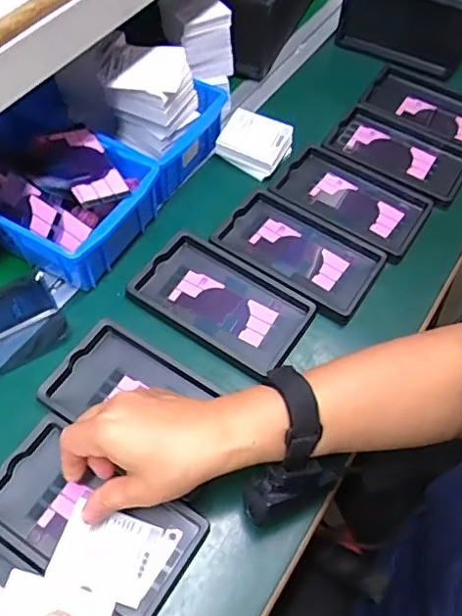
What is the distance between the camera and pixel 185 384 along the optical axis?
476 mm

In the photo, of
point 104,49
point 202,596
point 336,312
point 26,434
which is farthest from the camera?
point 104,49

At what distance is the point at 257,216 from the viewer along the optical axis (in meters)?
0.587

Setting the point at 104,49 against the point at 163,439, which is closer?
the point at 163,439

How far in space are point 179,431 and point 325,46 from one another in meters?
0.623

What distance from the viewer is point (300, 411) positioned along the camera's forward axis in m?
0.372

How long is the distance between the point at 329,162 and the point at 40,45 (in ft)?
1.070

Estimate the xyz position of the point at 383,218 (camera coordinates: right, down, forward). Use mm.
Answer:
(165, -96, 595)

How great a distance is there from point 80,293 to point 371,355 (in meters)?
0.282

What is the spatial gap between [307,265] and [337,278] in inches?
1.27

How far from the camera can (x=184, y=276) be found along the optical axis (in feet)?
1.787

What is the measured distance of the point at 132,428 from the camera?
0.365 m

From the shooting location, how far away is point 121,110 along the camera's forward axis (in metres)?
0.556

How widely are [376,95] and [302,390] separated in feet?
1.516

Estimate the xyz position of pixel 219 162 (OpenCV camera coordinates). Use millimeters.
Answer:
(-13, -167, 639)

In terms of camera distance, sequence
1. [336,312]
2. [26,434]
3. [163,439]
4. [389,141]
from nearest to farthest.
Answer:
1. [163,439]
2. [26,434]
3. [336,312]
4. [389,141]

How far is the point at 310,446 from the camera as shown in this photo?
37.7 centimetres

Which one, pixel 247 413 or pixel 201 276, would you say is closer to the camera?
pixel 247 413

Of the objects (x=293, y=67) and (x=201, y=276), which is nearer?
(x=201, y=276)

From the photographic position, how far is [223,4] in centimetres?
58.2

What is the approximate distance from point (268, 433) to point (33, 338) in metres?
0.248

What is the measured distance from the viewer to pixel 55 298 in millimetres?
533

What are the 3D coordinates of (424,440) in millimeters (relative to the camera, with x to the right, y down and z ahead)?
(144, 99, 404)
